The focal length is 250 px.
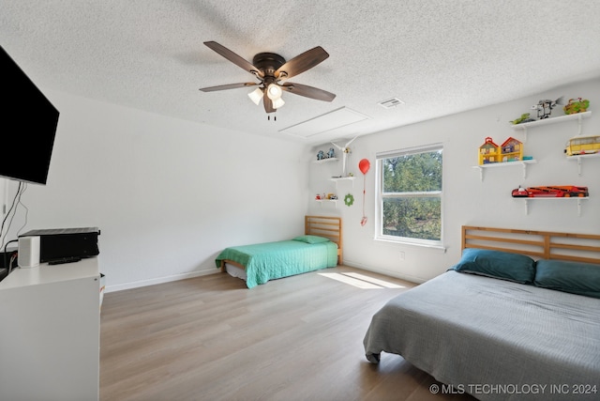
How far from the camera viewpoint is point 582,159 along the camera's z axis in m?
2.50

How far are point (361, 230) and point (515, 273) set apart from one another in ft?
7.58

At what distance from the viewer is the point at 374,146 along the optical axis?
14.3 ft

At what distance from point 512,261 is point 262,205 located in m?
3.74

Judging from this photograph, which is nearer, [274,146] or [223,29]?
[223,29]

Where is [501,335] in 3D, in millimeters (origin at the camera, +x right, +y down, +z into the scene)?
(1207, 810, 1479)

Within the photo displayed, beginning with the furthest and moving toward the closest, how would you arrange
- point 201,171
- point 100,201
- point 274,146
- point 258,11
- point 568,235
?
point 274,146 > point 201,171 > point 100,201 > point 568,235 > point 258,11

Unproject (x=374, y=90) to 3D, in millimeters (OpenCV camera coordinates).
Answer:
(827, -1218, 2736)

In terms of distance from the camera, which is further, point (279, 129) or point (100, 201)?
point (279, 129)

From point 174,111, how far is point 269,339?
3.15 m

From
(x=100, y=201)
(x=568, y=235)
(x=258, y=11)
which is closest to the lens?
(x=258, y=11)

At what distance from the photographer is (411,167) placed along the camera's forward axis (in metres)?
3.96

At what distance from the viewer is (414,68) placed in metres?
2.27

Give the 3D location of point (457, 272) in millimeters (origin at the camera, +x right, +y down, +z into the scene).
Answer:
(1761, 809, 2764)

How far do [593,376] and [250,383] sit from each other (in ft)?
6.10

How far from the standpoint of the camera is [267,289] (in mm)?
3480

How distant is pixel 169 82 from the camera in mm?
2602

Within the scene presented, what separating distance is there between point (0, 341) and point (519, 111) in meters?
4.62

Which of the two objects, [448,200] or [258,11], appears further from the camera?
[448,200]

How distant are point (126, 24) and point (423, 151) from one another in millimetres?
3746

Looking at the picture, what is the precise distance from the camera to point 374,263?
14.1 feet

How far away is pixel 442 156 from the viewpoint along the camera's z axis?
3564mm

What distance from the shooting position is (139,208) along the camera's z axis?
347 cm
